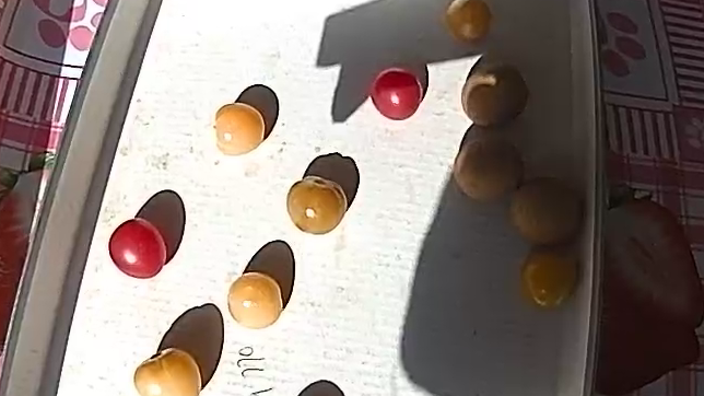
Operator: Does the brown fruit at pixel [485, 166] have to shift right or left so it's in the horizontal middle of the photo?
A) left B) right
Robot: A)
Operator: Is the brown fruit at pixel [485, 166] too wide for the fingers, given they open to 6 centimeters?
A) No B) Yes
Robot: A)
